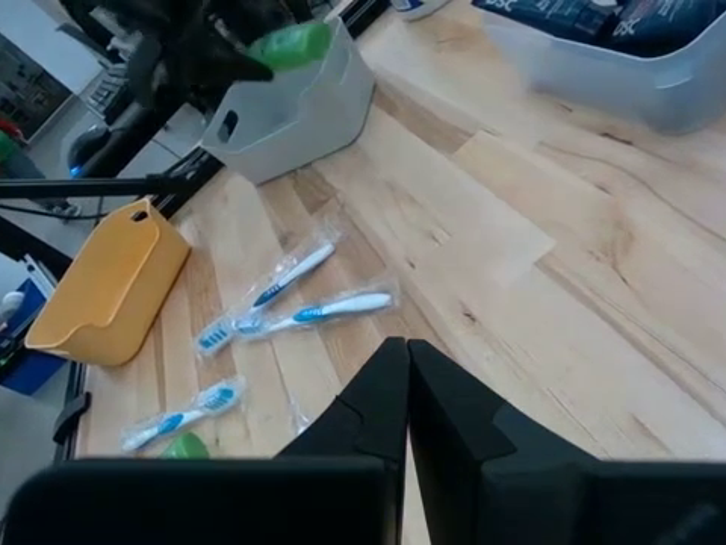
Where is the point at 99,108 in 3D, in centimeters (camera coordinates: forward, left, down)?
(115.2, 62.4, -38.8)

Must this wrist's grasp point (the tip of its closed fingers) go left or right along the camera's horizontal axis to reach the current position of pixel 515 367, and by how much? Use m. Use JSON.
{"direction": "right", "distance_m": 0.077}

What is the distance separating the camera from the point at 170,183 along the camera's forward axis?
2.385 feet

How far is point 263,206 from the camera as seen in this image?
58.4 cm

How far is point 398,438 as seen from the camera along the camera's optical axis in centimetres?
6.3

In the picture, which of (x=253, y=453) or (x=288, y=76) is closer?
(x=253, y=453)

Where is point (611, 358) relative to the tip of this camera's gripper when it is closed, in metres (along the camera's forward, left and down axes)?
(0.144, -0.118, 0.025)

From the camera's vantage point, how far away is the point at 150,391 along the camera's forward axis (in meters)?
0.504

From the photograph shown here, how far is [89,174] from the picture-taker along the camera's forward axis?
3.387ft

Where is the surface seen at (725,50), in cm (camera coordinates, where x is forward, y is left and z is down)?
(26.0, -19.3, -11.8)

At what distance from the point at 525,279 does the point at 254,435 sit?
232mm

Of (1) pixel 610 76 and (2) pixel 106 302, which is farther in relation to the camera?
(2) pixel 106 302

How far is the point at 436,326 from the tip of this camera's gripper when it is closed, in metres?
0.227

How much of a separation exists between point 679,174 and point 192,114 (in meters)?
1.008

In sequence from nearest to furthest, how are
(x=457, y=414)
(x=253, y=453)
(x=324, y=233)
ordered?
(x=457, y=414)
(x=253, y=453)
(x=324, y=233)

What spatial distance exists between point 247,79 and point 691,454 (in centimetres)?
41.9

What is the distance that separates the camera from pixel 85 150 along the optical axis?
1.039m

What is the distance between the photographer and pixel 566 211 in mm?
321

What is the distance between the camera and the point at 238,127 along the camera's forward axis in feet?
2.115

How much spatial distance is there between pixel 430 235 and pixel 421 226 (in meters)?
0.016

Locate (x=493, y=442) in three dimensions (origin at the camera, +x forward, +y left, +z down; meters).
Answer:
(0.062, -0.016, 0.021)

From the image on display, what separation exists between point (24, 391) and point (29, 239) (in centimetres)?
280.6

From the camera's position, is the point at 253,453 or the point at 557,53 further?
the point at 253,453

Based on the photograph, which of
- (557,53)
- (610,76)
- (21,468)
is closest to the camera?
(610,76)

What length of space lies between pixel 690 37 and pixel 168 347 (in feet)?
1.715

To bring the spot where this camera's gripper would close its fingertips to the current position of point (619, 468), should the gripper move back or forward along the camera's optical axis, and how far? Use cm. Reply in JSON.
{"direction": "back", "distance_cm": 7.4}

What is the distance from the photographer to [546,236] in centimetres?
31.9
